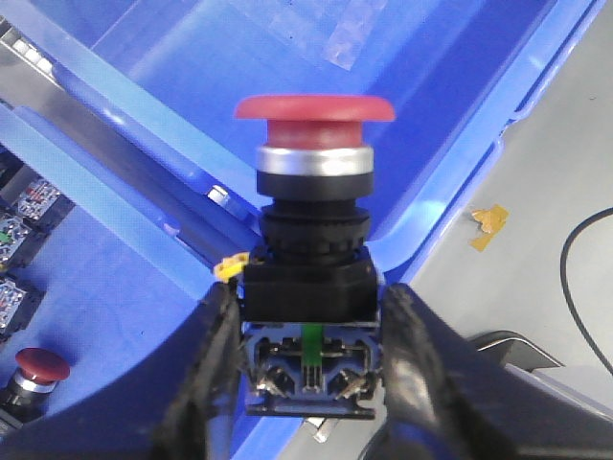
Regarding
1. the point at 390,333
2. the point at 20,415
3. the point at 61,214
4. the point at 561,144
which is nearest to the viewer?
the point at 390,333

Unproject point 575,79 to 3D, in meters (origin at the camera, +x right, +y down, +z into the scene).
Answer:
(0.719, -0.347, 1.272)

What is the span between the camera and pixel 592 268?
1.153 meters

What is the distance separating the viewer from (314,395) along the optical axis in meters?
0.111

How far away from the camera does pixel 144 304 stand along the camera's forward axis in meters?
0.367

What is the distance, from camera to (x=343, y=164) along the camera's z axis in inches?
4.13

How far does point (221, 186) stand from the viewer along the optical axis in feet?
0.772

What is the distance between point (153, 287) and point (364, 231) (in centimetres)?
29.3

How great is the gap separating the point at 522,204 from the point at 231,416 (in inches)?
48.10

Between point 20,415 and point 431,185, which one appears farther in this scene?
point 20,415

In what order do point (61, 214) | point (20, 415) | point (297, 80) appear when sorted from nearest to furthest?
point (20, 415), point (61, 214), point (297, 80)

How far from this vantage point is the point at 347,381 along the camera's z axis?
110mm

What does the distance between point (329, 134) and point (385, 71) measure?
348 mm

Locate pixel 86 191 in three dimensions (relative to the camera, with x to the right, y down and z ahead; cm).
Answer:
(-10.5, -0.8, 22.4)

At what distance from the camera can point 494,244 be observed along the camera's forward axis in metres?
1.167

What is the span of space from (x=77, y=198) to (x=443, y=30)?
357 mm

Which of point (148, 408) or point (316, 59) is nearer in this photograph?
point (148, 408)

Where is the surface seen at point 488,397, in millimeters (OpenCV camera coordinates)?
(25, 27, 67)

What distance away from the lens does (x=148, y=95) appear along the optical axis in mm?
237

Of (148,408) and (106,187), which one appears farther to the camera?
(106,187)

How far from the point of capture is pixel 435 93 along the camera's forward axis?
42.3 cm

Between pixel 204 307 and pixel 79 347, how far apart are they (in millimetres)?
310

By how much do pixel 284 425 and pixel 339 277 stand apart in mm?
119
